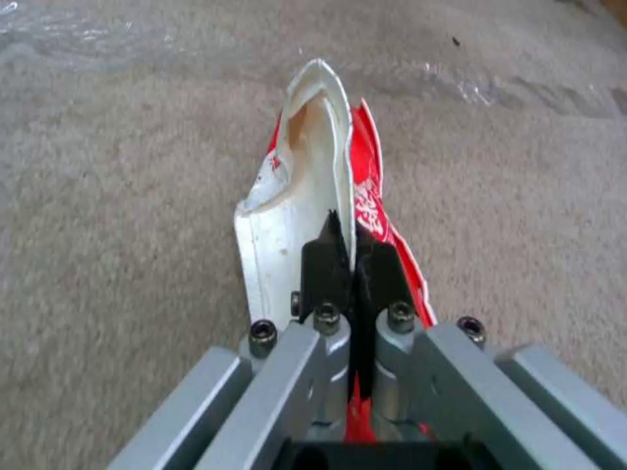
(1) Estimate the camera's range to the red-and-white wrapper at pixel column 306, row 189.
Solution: approx. 15.2cm
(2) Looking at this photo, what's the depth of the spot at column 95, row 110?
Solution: approx. 18.6cm
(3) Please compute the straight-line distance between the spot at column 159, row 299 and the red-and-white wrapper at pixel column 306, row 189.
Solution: approx. 8.1cm
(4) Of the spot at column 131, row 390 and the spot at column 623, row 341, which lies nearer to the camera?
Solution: the spot at column 131, row 390
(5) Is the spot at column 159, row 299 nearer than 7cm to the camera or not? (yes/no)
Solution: no
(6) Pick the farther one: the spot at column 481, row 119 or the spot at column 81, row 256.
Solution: the spot at column 481, row 119
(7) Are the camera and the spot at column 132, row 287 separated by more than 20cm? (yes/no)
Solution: no
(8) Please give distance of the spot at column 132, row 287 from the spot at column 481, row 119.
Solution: approx. 33.6cm
